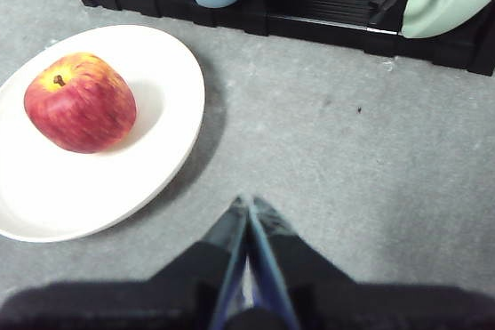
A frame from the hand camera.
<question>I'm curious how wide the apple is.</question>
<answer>2.8 inches.</answer>
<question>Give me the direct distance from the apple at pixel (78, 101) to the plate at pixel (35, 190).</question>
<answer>3.5 inches.</answer>
